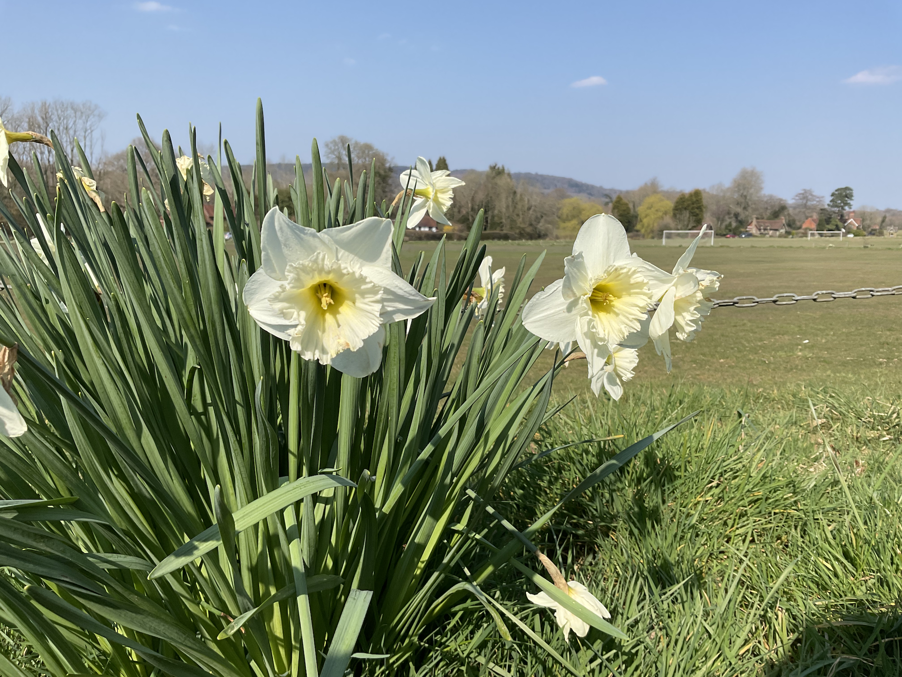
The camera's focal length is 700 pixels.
Prompt: Which is at a greater distance from the camera, the daffodil stem near x=293, y=415 or the white daffodil flower near x=330, y=290?
A: the daffodil stem B: the white daffodil flower
Response: A

Prompt: What gripper opening do I need for the daffodil stem near x=293, y=415?
Response: 0.6 cm.

Prompt: Would you say the white daffodil flower near x=330, y=290 is wider than 4 cm?
A: No B: Yes
Response: B

Prompt: Estimate the real-world distance between the daffodil petal near x=363, y=240 and the white daffodil flower near x=330, y=290.
A: 37.5 cm B: 18.0 cm C: 8.6 cm D: 4.1 cm
Response: D

